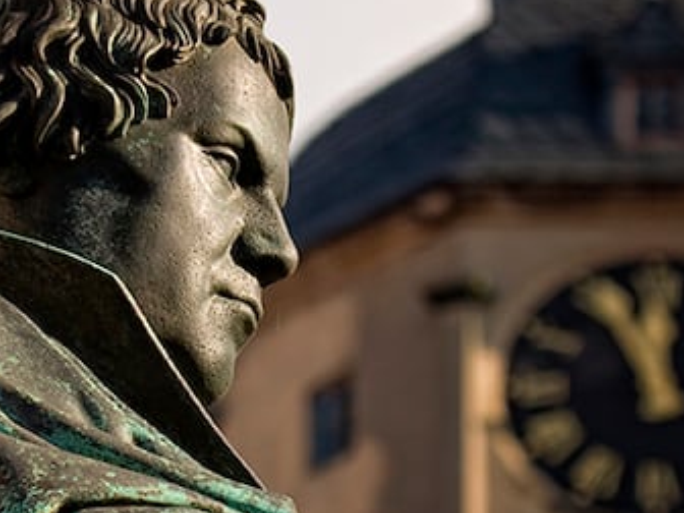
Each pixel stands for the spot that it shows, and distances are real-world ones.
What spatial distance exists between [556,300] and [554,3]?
2855 millimetres

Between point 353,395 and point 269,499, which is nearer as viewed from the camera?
point 269,499

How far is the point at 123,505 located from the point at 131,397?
0.82ft

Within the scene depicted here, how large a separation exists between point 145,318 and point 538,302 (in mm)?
39375

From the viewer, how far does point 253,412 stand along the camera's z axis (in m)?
45.5

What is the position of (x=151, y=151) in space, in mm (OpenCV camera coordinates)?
(-156, -86, 4747)

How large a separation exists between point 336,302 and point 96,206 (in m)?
39.6

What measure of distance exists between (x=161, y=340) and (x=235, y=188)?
16 centimetres

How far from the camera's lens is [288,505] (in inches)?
178

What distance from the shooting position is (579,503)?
43233 millimetres

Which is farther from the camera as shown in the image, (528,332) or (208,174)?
(528,332)

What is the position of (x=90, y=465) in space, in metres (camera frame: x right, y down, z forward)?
(-0.19, 0.16, 4.45)

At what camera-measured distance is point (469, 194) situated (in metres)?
43.4

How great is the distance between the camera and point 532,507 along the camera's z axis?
43389mm

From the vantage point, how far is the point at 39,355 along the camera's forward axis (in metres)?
4.61

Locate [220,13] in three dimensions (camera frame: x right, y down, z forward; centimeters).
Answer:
(-10, -20, 484)

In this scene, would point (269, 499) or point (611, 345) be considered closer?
point (269, 499)

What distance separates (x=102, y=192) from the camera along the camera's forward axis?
4.74 meters

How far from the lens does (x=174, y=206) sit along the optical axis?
4743 mm

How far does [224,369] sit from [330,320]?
39.8m

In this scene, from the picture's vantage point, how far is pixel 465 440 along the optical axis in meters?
43.7
